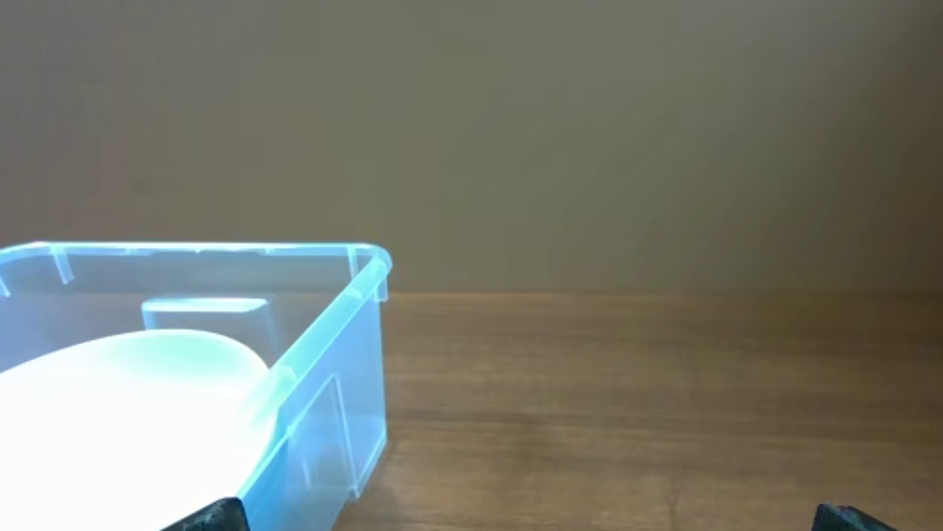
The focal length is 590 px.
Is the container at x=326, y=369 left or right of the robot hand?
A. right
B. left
B
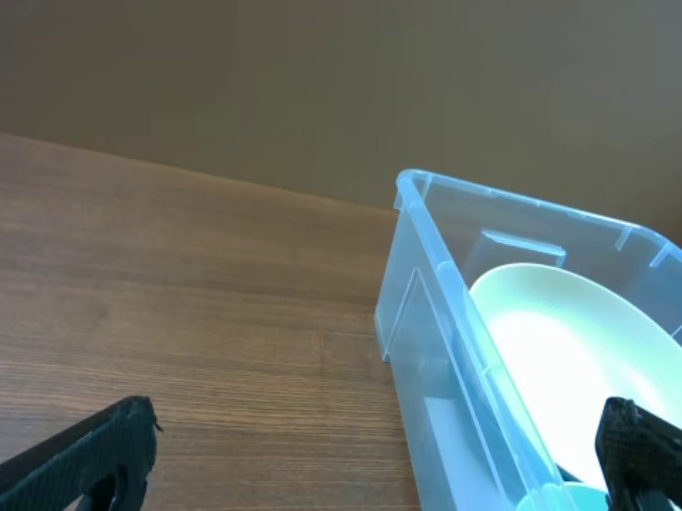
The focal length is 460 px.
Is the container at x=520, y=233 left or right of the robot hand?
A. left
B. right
B
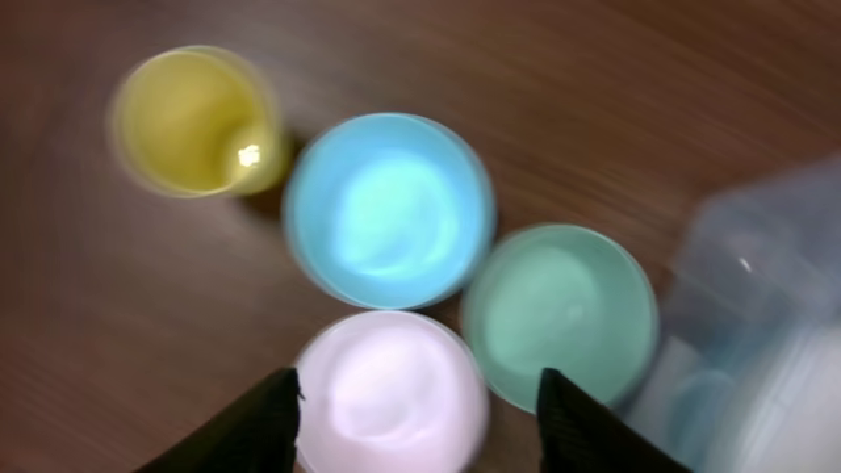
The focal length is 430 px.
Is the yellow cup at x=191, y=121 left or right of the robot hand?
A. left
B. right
A
